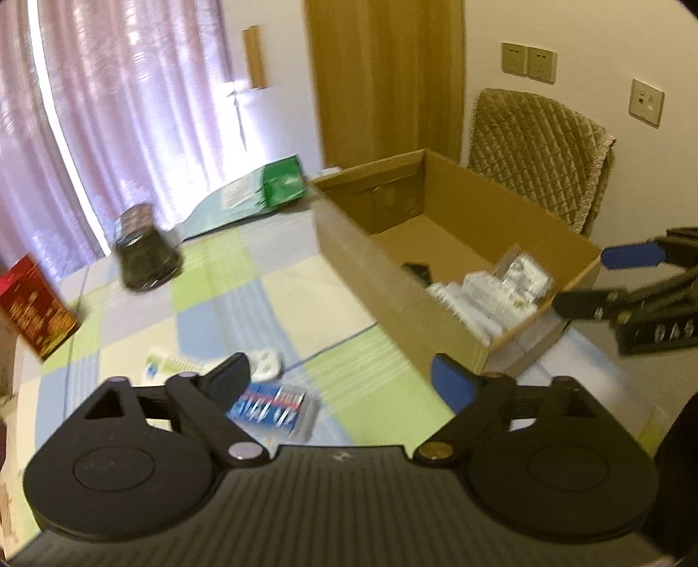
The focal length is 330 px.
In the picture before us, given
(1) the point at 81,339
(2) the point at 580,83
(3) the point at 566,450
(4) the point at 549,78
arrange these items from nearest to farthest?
(3) the point at 566,450 → (1) the point at 81,339 → (2) the point at 580,83 → (4) the point at 549,78

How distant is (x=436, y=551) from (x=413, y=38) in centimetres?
91.6

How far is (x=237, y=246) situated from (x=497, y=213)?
426mm

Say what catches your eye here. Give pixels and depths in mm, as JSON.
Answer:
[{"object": "table", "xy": [226, 279], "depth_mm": 489}, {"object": "cloth", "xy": [270, 283], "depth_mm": 474}]

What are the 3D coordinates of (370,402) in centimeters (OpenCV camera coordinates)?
(3.0, 13.0, 32.4)

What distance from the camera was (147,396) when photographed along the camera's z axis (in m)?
0.079

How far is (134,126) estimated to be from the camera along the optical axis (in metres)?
1.068

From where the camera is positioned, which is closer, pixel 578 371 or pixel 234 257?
pixel 578 371

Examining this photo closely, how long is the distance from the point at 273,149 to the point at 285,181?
1.899ft

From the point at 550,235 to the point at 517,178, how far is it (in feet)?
1.661

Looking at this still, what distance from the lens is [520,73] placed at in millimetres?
634

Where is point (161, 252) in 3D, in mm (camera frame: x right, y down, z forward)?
(-304, -45, 489)

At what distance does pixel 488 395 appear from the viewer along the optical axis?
0.082m

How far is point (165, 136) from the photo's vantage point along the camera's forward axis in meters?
1.167

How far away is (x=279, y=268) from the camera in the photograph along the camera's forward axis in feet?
1.641

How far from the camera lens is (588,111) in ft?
1.724

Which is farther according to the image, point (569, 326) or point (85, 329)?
point (85, 329)

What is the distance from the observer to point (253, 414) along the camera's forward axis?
292 mm
